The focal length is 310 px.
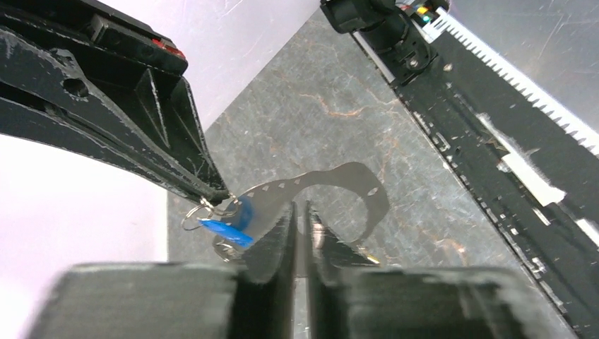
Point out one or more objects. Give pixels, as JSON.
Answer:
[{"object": "blue key", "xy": [224, 227]}]

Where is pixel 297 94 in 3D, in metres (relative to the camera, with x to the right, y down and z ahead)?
(-0.014, -0.165, 0.663)

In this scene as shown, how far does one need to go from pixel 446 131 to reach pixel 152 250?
0.785 metres

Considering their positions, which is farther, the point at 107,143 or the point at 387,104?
the point at 387,104

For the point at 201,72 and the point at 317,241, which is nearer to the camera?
the point at 317,241

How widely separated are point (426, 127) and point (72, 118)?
0.412 metres

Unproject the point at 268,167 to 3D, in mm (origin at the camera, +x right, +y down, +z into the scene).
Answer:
(-77, -6, 649)

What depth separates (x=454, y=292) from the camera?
32 mm

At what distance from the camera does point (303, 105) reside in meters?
0.636

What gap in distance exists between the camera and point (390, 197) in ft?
1.437

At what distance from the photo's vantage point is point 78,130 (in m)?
0.135

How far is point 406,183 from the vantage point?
0.429 meters

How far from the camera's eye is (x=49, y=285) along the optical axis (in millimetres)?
627

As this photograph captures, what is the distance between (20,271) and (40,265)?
32mm

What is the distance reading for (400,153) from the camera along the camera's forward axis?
1.479 feet

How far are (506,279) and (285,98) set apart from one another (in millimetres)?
677

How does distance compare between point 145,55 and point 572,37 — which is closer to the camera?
point 145,55

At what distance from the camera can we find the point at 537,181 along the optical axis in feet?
1.073
